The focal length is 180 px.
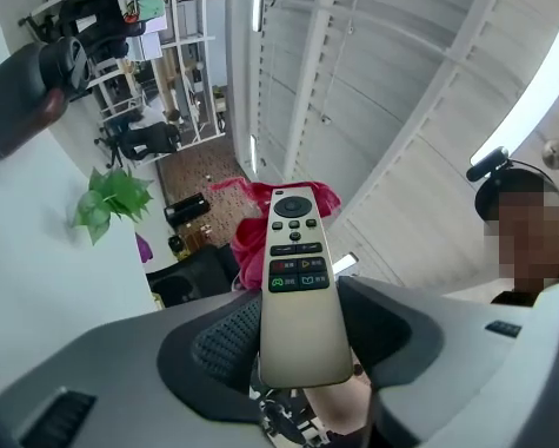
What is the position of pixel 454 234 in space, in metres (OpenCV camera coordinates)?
(1.950, 0.201, 1.464)

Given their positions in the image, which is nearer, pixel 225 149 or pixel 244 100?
pixel 244 100

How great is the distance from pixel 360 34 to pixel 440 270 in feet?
9.979

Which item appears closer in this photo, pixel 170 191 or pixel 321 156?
pixel 321 156

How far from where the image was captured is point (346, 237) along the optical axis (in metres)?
3.262

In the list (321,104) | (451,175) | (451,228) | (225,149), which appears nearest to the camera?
(451,175)

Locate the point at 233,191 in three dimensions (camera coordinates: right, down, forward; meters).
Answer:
(-1.338, -0.912, 5.013)

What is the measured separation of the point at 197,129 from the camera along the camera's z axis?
120.92 inches

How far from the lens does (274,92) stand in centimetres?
275.9

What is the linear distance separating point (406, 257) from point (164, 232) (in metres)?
4.363

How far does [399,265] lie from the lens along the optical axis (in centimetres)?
245.0

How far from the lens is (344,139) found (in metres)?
2.122

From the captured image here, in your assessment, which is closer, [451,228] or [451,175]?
[451,175]

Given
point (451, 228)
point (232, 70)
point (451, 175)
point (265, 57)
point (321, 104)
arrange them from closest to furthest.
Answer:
1. point (451, 175)
2. point (451, 228)
3. point (321, 104)
4. point (265, 57)
5. point (232, 70)

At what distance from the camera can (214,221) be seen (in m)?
4.577

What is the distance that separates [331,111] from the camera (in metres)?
2.015

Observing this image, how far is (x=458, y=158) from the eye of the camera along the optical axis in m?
1.082

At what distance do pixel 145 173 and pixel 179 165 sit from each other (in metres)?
1.609

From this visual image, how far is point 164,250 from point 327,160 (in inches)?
127.28

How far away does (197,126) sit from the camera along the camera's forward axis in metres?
3.047

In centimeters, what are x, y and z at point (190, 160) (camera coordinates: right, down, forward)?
(-285.4, -188.5, 507.5)

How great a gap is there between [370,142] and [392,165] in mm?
400

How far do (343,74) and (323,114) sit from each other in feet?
2.196
